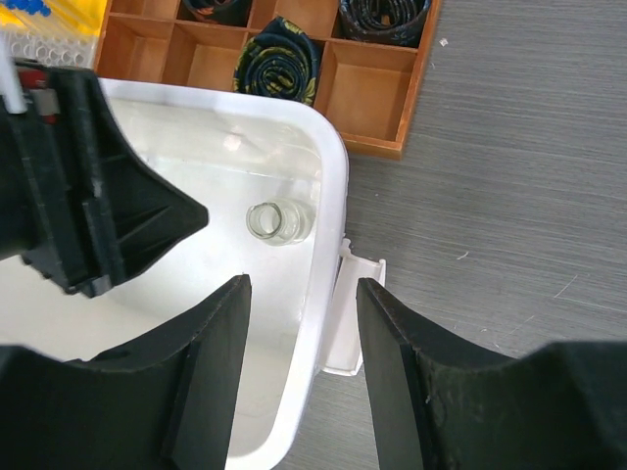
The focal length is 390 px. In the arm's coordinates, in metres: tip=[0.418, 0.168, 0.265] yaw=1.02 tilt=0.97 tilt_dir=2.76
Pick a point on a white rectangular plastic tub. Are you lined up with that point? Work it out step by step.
White rectangular plastic tub: at (236, 151)
Going straight down, the gripper lands at: (333, 280)
Offset right in the image ≈ -0.104 m
Offset up in the image ≈ 0.112 m
Image right, in the arm's axes = (cos(yaw), sin(yaw)) = (cos(1.02), sin(1.02)) = (0.523, 0.852)
Image up, in the arm's axes = (-sin(yaw), cos(yaw)) = (-0.852, 0.523)
Move = offset right · image right + offset up · image up = -0.104 · (0.523, 0.852) + 0.112 · (-0.852, 0.523) = (-0.150, -0.030) m
Goal = tip + move = (0.418, 0.168) + (-0.150, -0.030) = (0.268, 0.138) m
Length of the move = √((-0.150)² + (-0.030)²) = 0.153 m
Lined up (within 0.02 m)? 0.153 ≥ 0.02, so no
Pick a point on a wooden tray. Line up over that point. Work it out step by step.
Wooden tray: at (153, 41)
Going straight down, the gripper lands at: (333, 280)
Offset right in the image ≈ -0.241 m
Offset up in the image ≈ 0.274 m
Image right, in the arm's axes = (cos(yaw), sin(yaw)) = (cos(1.02), sin(1.02)) = (0.523, 0.852)
Image up, in the arm's axes = (-sin(yaw), cos(yaw)) = (-0.852, 0.523)
Move = offset right · image right + offset up · image up = -0.241 · (0.523, 0.852) + 0.274 · (-0.852, 0.523) = (-0.359, -0.062) m
Goal = tip + move = (0.418, 0.168) + (-0.359, -0.062) = (0.059, 0.106) m
Length of the move = √((-0.359)² + (-0.062)²) = 0.364 m
Lined up already (within 0.02 m)? 0.364 ≥ 0.02, so no
